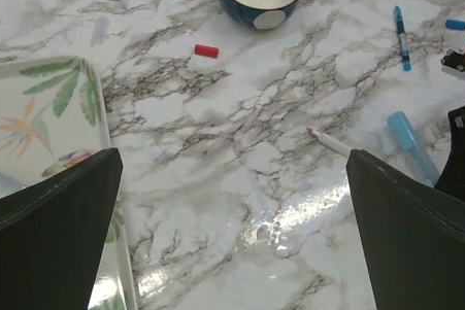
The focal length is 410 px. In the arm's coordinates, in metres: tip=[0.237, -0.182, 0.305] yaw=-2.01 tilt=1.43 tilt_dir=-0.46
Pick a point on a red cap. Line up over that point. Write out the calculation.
Red cap: at (206, 49)
Spot straight below the gripper: (202, 282)
Offset right in the image: about -0.013 m
Offset up in the image: about 0.277 m
Image right, in the arm's axes = (cos(yaw), sin(yaw)) = (cos(-2.01), sin(-2.01)) = (-0.425, -0.905)
Image up, in the arm's axes = (-sin(yaw), cos(yaw)) = (0.905, -0.425)
Move = offset right * image right + offset up * image up = -0.013 * (-0.425, -0.905) + 0.277 * (0.905, -0.425) = (0.256, -0.106) m
New position = tip + move = (0.237, -0.182) + (0.256, -0.106) = (0.493, -0.288) m
Length of the move = sqrt(0.256^2 + (-0.106)^2) = 0.277 m
Lined up before moving (within 0.02 m)? 0.277 >= 0.02, so no
